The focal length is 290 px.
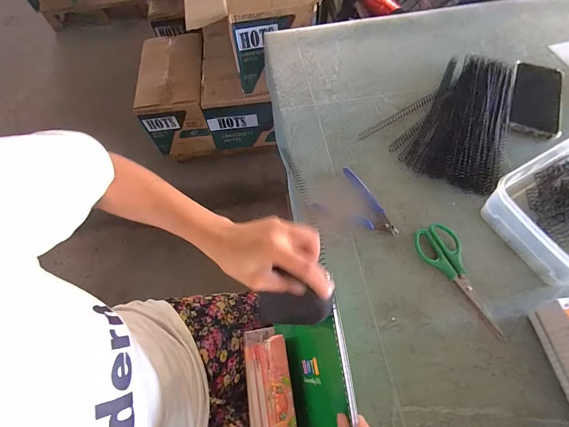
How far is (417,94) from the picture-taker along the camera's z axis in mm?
526

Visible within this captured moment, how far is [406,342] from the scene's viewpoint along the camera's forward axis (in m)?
0.345

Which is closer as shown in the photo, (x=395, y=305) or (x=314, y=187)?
(x=395, y=305)

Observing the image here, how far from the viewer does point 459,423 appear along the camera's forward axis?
307 millimetres

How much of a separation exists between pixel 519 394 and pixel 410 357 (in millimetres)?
118

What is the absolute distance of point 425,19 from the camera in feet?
2.059

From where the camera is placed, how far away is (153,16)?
1639 millimetres

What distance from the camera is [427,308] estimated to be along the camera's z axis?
35.9cm

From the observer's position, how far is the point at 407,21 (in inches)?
24.87

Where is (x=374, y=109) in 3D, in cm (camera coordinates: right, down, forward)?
(16.1, -18.5, 51.0)

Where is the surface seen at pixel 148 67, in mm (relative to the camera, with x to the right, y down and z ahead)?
(-584, -627, 1227)

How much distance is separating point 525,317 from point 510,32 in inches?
23.29

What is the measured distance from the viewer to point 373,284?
376 millimetres

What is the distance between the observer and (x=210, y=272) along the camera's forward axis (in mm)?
592

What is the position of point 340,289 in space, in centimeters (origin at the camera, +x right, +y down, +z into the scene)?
(7.3, 9.9, 37.0)

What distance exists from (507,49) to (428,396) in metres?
0.679

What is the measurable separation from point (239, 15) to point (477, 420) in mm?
1081

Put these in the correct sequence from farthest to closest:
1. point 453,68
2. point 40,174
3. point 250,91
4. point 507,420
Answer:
point 250,91 → point 453,68 → point 507,420 → point 40,174

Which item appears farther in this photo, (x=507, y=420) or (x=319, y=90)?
(x=319, y=90)

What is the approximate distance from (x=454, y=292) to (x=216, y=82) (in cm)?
118.3

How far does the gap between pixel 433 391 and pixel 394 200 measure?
0.246m

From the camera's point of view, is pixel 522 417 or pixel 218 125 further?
pixel 218 125

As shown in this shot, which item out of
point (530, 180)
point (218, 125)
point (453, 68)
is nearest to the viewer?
point (530, 180)
